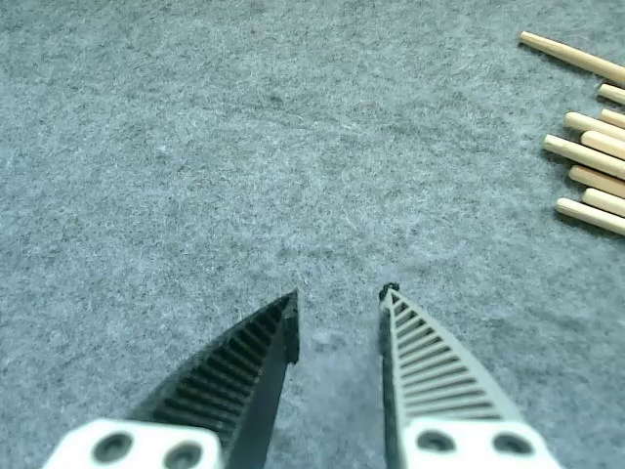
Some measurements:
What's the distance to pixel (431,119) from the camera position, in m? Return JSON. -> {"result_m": 0.191}
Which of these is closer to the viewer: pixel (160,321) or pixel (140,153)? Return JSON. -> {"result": "pixel (160,321)"}
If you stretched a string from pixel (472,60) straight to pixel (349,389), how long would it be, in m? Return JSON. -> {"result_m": 0.152}
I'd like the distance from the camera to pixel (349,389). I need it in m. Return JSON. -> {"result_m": 0.155}
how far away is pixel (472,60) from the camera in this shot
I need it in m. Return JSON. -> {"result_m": 0.199}
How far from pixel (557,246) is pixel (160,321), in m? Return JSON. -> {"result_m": 0.155}
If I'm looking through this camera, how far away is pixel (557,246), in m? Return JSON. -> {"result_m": 0.160}
